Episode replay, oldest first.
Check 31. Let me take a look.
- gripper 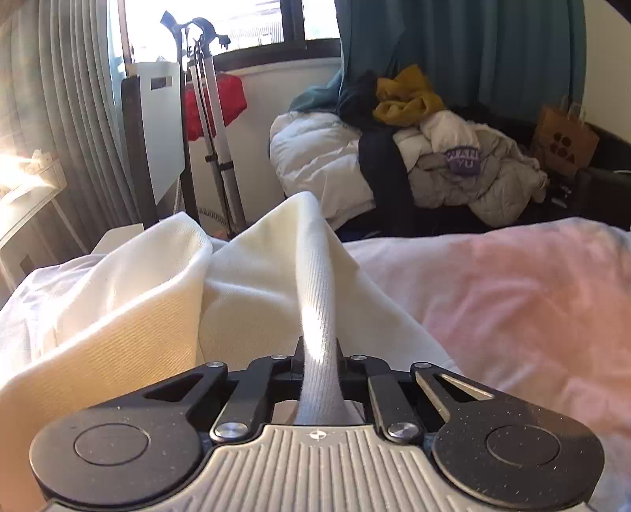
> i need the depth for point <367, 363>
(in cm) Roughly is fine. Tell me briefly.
Approximately 10 centimeters.
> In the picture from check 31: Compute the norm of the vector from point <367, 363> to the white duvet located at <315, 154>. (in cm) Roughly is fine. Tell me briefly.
Straight line: 73 centimeters.
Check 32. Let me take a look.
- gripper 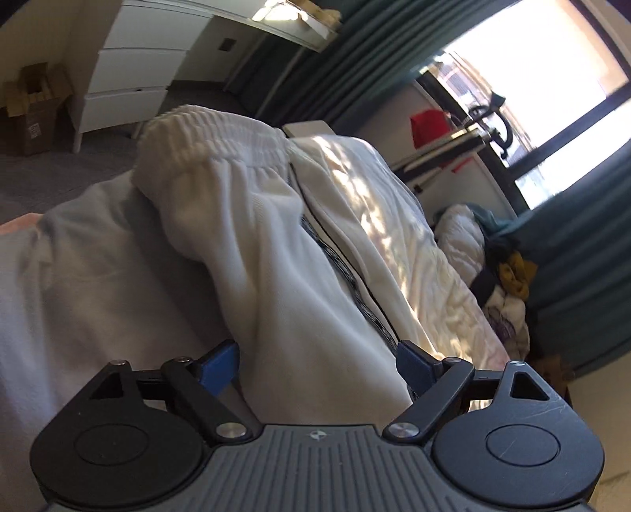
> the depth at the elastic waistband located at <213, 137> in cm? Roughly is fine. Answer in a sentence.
It's roughly 16 centimeters from the lens.
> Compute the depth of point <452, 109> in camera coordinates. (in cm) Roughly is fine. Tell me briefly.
Estimated at 132 centimeters.
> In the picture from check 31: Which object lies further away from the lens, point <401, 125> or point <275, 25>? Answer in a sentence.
The more distant is point <275, 25>.
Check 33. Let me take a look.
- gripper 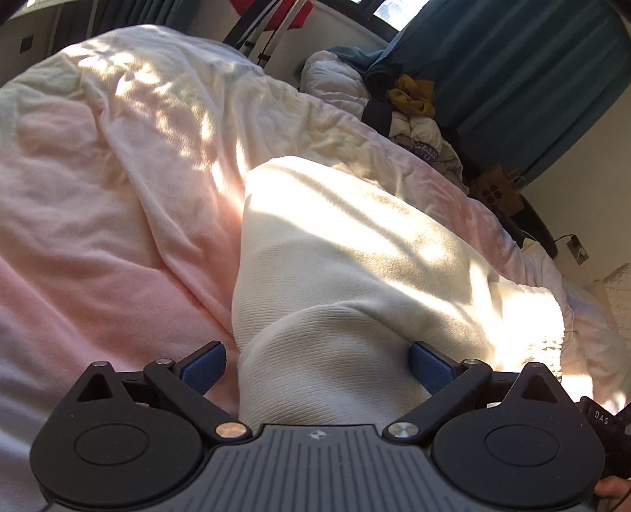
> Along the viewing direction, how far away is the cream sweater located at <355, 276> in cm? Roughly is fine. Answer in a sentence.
It's about 15 centimeters away.
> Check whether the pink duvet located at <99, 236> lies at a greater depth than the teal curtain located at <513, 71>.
No.
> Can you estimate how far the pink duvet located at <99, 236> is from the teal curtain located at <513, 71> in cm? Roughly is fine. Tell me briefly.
Just about 191 centimeters.
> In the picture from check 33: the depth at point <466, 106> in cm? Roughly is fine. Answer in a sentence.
Point <466, 106> sits about 131 centimeters away.
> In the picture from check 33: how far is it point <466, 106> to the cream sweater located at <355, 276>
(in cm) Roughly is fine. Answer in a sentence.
I get 171 centimeters.
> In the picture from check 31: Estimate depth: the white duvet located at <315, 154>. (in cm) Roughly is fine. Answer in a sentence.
It's 74 centimeters away.
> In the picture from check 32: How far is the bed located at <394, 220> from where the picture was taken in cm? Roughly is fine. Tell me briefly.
Roughly 51 centimeters.
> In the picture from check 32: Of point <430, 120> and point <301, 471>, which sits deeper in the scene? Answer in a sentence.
Point <430, 120> is further away.
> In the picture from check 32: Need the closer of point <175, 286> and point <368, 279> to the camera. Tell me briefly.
Should be point <175, 286>.
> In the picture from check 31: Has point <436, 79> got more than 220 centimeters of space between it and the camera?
No.
